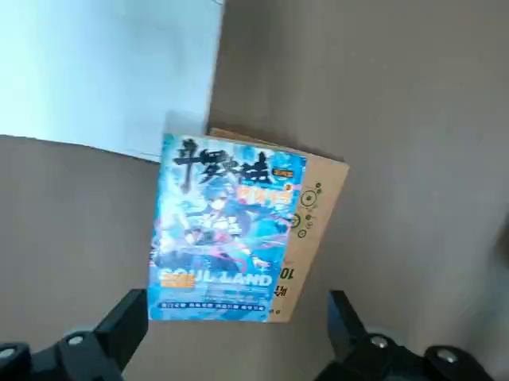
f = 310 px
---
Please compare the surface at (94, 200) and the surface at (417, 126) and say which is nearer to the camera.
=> The surface at (94, 200).
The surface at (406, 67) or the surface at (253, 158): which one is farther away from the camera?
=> The surface at (406, 67).
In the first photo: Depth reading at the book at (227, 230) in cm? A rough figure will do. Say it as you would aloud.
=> Thirty-three centimetres.
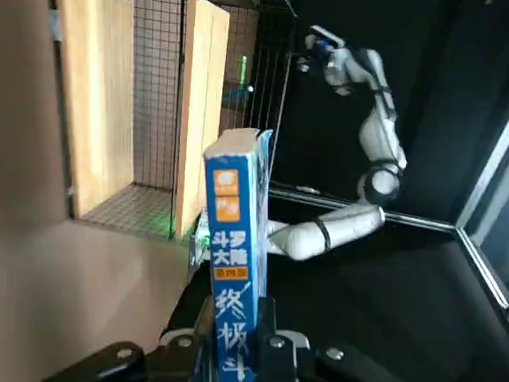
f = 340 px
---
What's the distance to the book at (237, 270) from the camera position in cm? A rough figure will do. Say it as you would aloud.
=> Twelve centimetres.
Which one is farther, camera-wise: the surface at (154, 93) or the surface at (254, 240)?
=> The surface at (154, 93).
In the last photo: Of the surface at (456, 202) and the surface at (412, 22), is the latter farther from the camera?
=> Nope.
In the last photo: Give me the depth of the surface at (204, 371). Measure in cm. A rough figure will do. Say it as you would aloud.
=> Eleven centimetres.
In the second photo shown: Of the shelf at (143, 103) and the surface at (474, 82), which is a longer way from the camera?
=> The surface at (474, 82).
